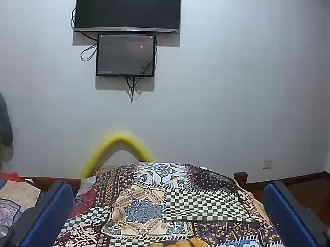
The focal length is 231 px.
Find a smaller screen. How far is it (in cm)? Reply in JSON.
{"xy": [125, 55], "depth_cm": 147.1}
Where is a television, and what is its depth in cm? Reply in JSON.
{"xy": [127, 2], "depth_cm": 140.3}
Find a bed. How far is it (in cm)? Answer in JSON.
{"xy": [153, 206], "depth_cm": 69.3}
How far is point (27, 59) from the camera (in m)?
1.421
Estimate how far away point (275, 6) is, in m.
1.632
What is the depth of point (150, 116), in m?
1.651
